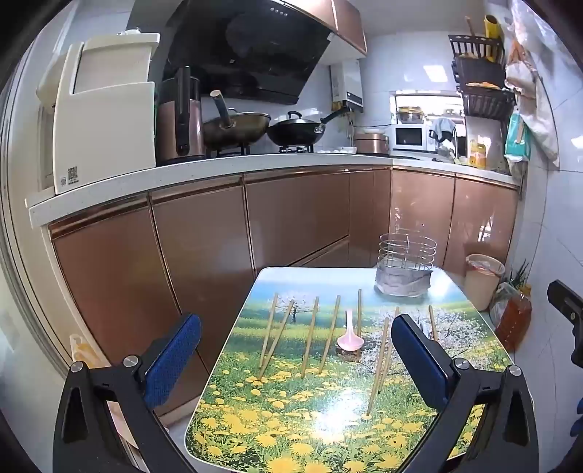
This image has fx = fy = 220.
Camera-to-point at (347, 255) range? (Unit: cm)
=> 110.3 centimeters
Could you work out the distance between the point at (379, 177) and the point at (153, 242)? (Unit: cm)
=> 118.4 centimeters
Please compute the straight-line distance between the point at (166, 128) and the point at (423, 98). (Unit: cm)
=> 206.2 centimeters
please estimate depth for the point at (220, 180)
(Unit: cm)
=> 52.2 centimeters
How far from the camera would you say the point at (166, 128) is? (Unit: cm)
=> 42.8 centimeters
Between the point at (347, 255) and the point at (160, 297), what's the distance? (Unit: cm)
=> 87.1 centimeters
